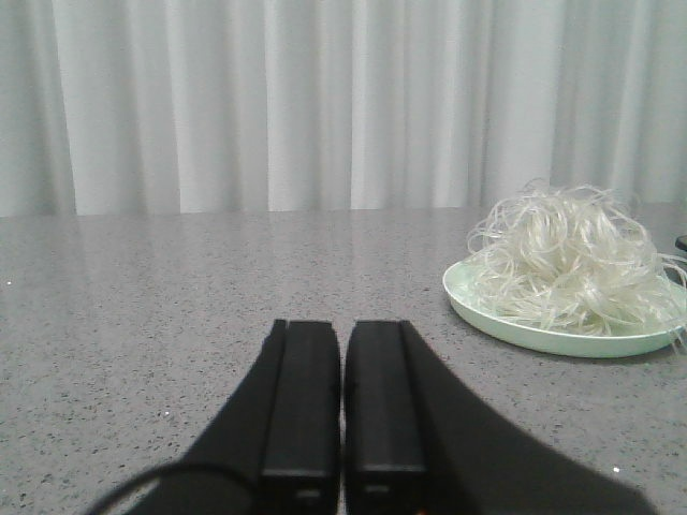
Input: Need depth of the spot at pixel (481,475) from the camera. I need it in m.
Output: 0.06
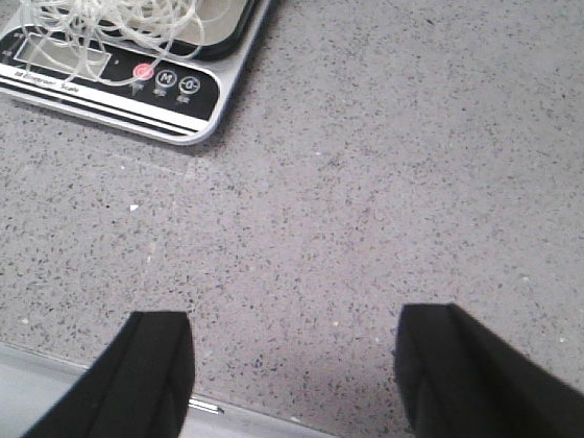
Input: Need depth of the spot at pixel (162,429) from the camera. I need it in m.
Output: 0.08
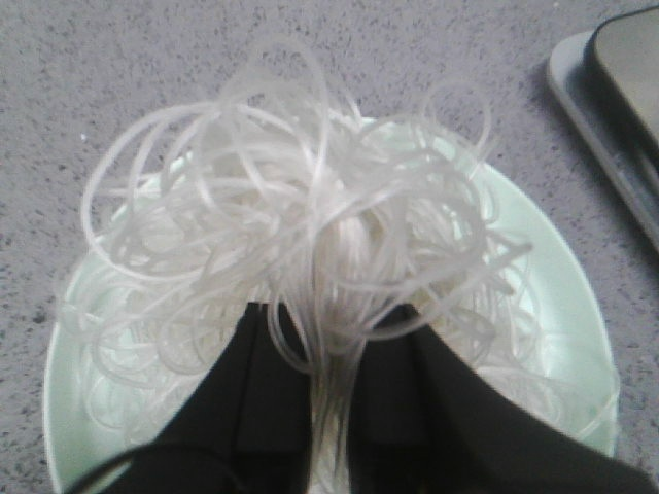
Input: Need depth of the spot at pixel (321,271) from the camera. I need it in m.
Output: 0.11
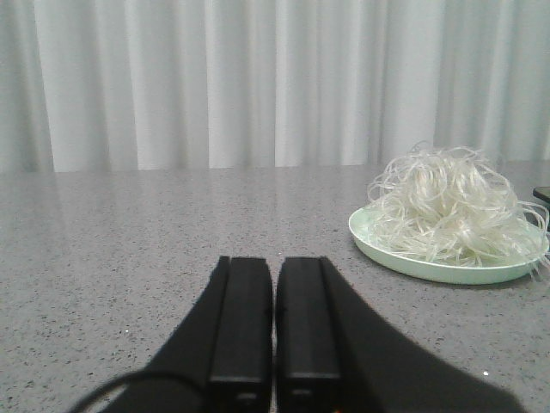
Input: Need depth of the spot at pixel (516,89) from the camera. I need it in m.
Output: 0.80
